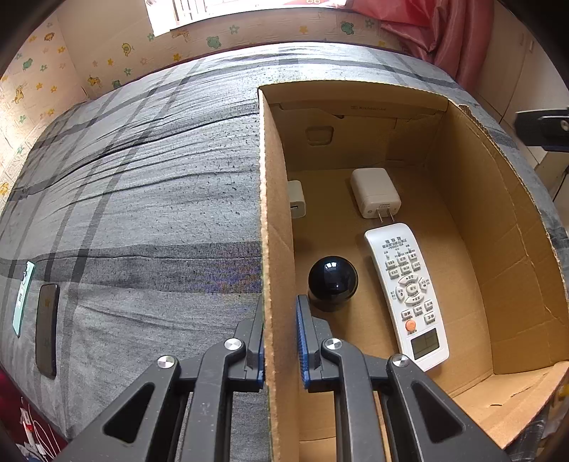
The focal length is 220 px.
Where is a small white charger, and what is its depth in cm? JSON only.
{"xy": [296, 199], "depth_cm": 20.3}
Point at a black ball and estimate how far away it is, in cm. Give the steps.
Pixel: (333, 281)
Edges: (333, 256), (333, 305)
Apparent size = 305 − 256 = 49 px
Physical size ≈ 3.6 cm
Distance = focal length × physical size ÷ apparent size = 220 × 3.6 ÷ 49 = 16.2 cm
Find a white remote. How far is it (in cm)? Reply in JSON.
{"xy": [407, 295], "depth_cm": 15.5}
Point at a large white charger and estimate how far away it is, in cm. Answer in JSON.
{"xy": [375, 192], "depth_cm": 19.8}
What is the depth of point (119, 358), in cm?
15.9
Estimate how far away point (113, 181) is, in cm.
29.4
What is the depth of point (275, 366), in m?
0.068
